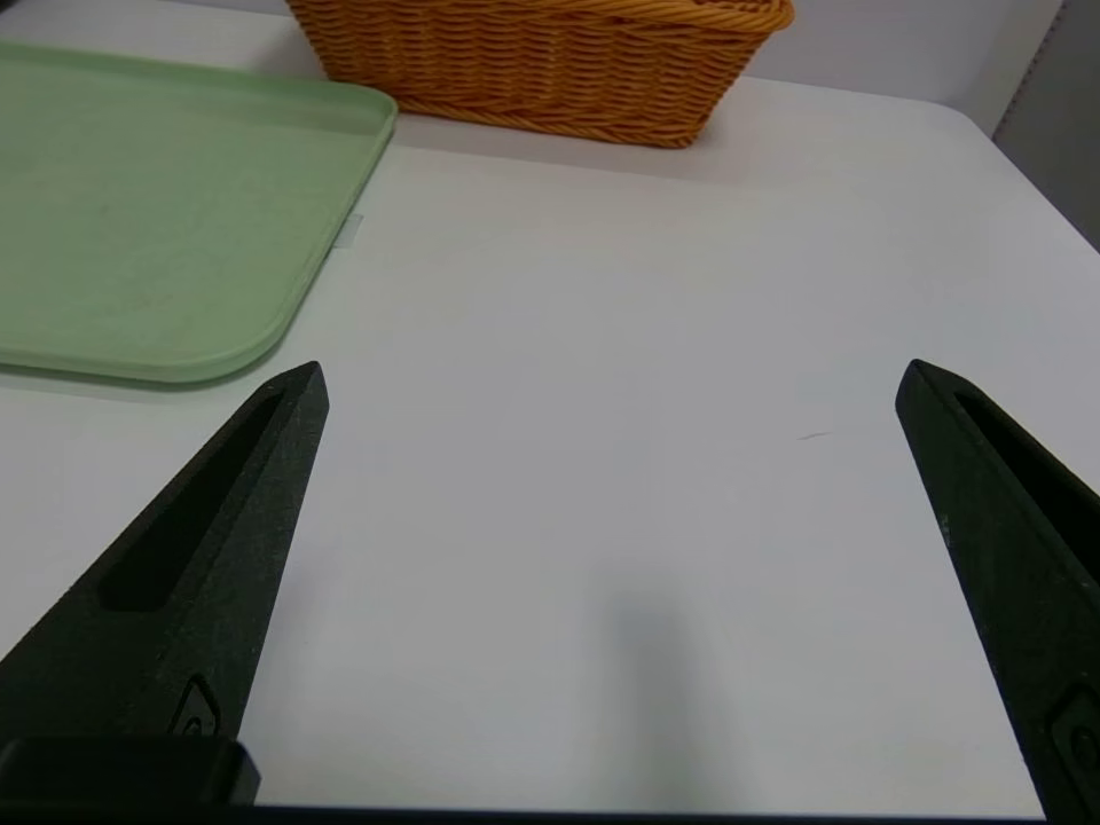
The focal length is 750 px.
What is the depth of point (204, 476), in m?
0.089
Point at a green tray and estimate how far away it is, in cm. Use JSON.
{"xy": [78, 207], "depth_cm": 33.3}
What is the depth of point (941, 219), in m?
0.427
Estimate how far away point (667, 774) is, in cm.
17.8
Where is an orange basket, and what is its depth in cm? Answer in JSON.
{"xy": [609, 70], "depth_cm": 41.0}
